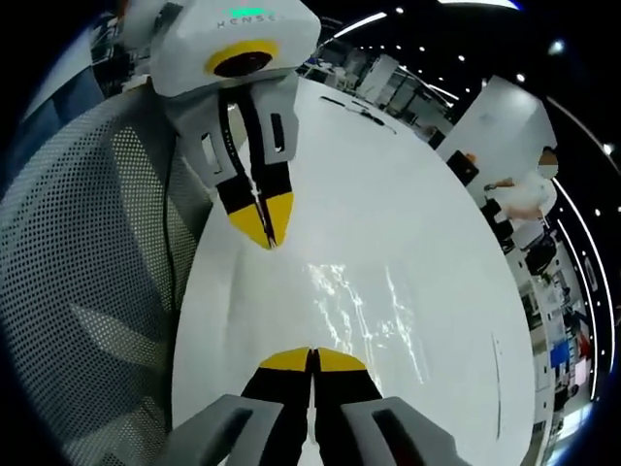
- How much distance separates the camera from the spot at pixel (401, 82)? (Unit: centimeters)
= 326.7
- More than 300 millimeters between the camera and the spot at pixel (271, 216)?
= no
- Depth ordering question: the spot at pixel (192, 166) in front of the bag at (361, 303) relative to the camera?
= yes
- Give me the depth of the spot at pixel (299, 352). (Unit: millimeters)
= 97
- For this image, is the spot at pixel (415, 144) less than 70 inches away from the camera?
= yes
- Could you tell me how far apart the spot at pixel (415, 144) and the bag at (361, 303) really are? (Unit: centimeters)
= 124.9
